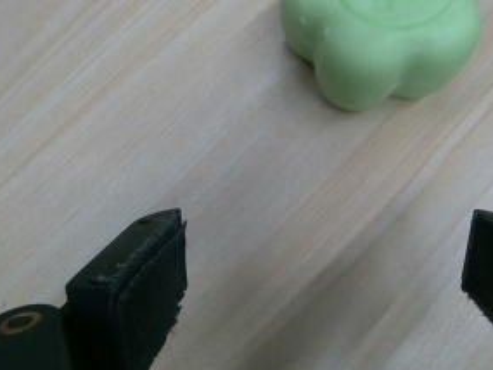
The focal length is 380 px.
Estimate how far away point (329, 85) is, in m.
0.12
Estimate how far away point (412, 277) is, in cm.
13.1
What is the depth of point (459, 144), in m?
0.14
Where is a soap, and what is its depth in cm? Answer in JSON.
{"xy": [381, 47], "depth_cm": 10.9}
